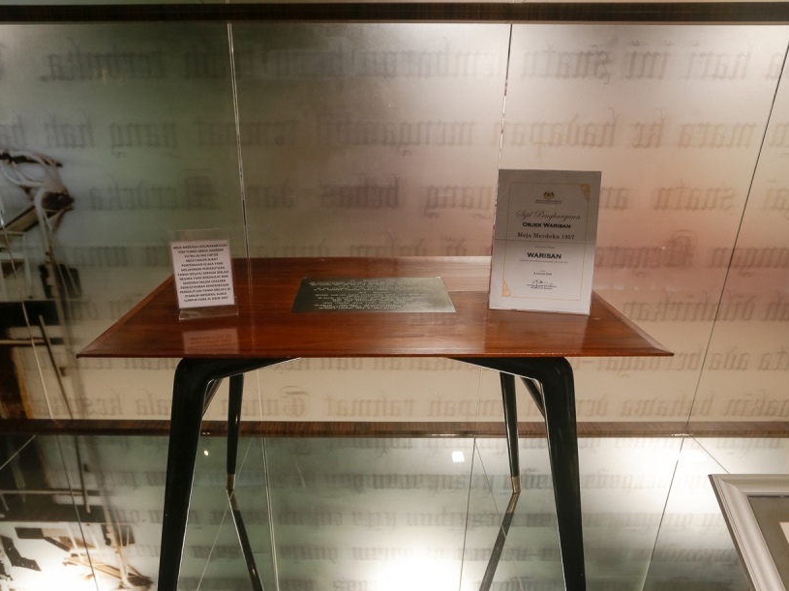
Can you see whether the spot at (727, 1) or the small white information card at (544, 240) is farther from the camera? The spot at (727, 1), by depth.
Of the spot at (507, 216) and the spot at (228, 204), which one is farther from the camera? That would be the spot at (228, 204).
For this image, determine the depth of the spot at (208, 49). Its depth is about 6.0 feet.
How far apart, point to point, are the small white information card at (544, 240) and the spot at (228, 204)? I'd say 3.4 feet.
